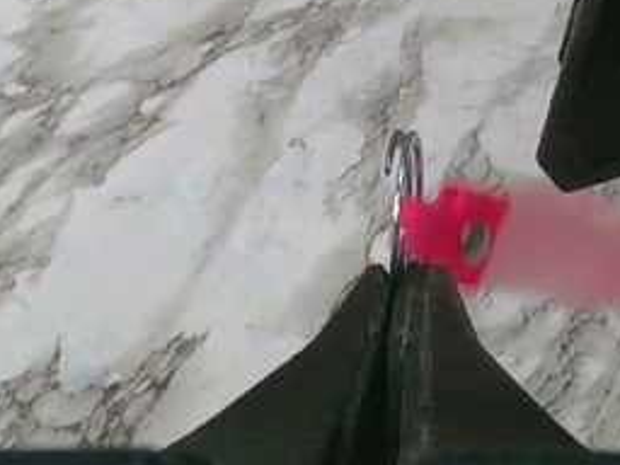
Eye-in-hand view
measured depth of the spot at pixel [148, 105] ... 468 millimeters
depth to the spot at pixel [226, 362] ... 372 millimeters
straight-line distance the spot at pixel [226, 362] to the spot at pixel [224, 439] ... 292 millimeters
